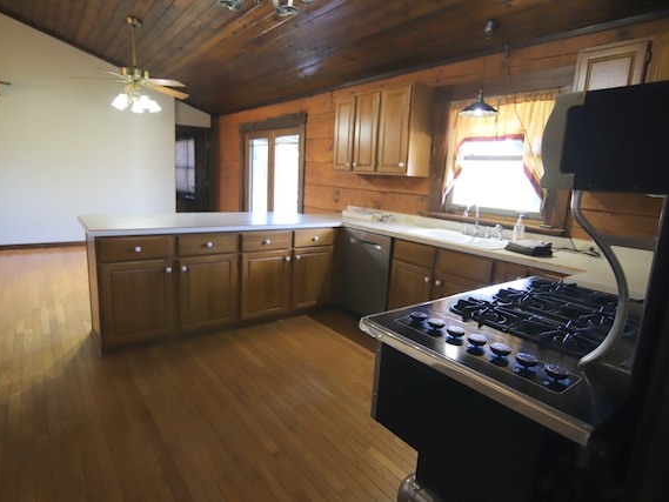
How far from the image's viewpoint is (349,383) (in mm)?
2543

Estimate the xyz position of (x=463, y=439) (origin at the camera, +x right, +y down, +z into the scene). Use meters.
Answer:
(0.33, 0.48, 1.02)

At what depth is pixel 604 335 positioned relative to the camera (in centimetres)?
109

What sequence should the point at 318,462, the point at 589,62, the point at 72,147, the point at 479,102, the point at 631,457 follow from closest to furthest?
the point at 631,457 → the point at 318,462 → the point at 589,62 → the point at 479,102 → the point at 72,147

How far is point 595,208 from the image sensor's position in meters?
2.55

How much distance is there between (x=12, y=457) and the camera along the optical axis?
1.78m

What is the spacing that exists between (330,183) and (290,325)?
1.91m

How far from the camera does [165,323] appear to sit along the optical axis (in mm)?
2918

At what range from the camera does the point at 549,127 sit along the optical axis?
916mm

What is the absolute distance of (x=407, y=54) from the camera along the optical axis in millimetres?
3427

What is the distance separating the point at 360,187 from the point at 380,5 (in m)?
1.80

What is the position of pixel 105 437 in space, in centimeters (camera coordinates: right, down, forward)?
(-111, 90, 194)

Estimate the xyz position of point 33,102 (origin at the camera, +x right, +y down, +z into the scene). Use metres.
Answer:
(-4.09, -2.01, 5.46)

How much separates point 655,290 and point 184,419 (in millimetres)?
2100

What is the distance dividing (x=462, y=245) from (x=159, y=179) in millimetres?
5538

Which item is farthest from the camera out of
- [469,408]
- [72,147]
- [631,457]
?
[72,147]

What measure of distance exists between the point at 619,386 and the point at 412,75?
11.1 feet

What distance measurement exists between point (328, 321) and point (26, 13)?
18.0 feet

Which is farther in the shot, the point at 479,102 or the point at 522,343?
the point at 479,102

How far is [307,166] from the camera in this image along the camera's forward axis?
5.03m

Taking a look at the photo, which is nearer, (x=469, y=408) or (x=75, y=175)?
(x=469, y=408)

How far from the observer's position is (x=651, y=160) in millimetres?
793

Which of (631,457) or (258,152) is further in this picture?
(258,152)
